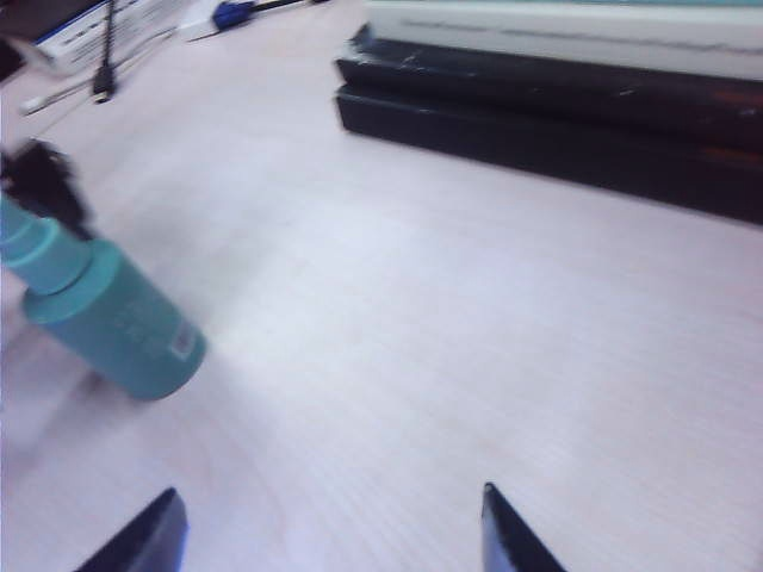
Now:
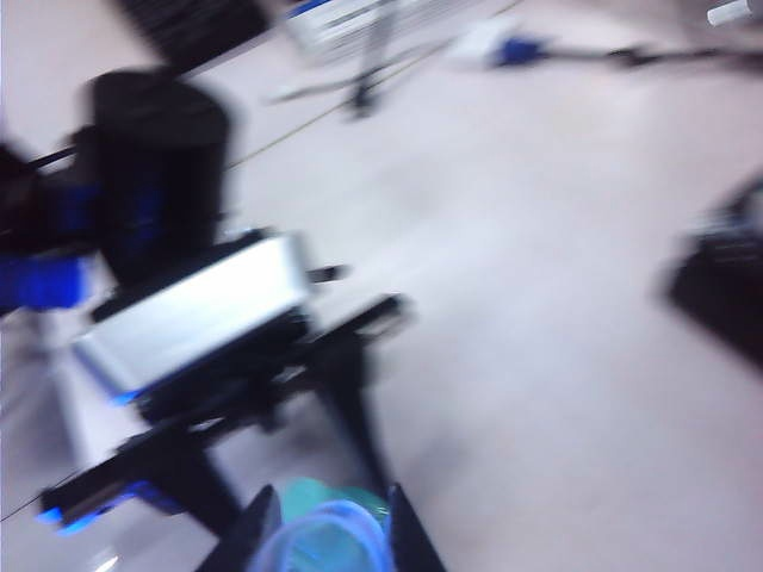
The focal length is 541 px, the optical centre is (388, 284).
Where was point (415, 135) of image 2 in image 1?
[158, 92]
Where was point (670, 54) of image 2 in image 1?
out of view
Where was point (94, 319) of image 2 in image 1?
moved
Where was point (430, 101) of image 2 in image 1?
[169, 67]
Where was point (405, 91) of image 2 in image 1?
[147, 67]
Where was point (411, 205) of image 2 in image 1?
[159, 137]
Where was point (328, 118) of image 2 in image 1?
[81, 106]
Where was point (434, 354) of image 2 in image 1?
[186, 223]
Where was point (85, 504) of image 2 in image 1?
out of view
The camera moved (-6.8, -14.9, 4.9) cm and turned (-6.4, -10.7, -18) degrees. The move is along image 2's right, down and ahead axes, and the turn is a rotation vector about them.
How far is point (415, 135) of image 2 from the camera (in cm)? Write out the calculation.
Match in image 1: (158, 92)
Lens distortion: small
Without the rotation = (158, 92) rotated by (6.4, 10.7, 18) degrees = (338, -14)
Parallax in y = -14 - 135 = -149 px
Pixels from centre = -14 - 284 = -298 px
Depth = (focal length × move down - pixels from centre × move ahead) / parallax = (541 × (-14.9) - (-298) × 4.9) / (-149) = (-8060.9 - (-1460.2)) / (-149) = -6600.7 / (-149) = 44.3 cm
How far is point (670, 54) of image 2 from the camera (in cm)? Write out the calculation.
Match in image 1: out of view, so can't triangulate
Depth ≈ 43.1 cm
